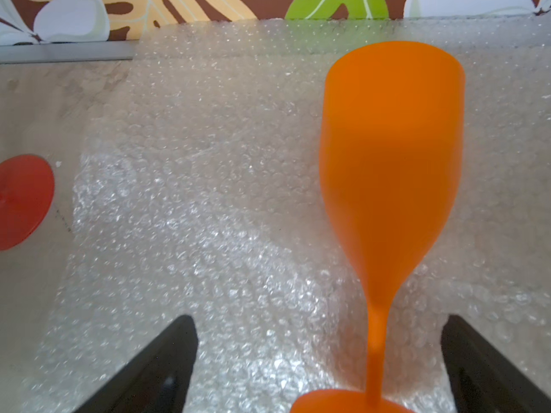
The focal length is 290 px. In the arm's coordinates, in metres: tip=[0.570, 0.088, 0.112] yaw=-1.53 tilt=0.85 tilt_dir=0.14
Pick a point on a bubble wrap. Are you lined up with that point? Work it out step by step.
Bubble wrap: at (201, 228)
Going straight down, the gripper lands at: (334, 313)
Error right in the picture ≈ -0.096 m
Error up in the picture ≈ 0.052 m
Picture right, in the arm's axes = (cos(yaw), sin(yaw)) = (cos(-1.53), sin(-1.53)) = (0.041, -0.999)
Picture up, in the arm's axes = (-sin(yaw), cos(yaw)) = (0.999, 0.041)
Move = error right × picture right + error up × picture up = -0.096 × (0.041, -0.999) + 0.052 × (0.999, 0.041) = (0.048, 0.098) m
Goal = tip + move = (0.570, 0.088) + (0.048, 0.098) = (0.618, 0.186) m
Length of the move = √(0.048² + 0.098²) = 0.109 m
Lined up (within 0.02 m)? 0.109 ≥ 0.02, so no
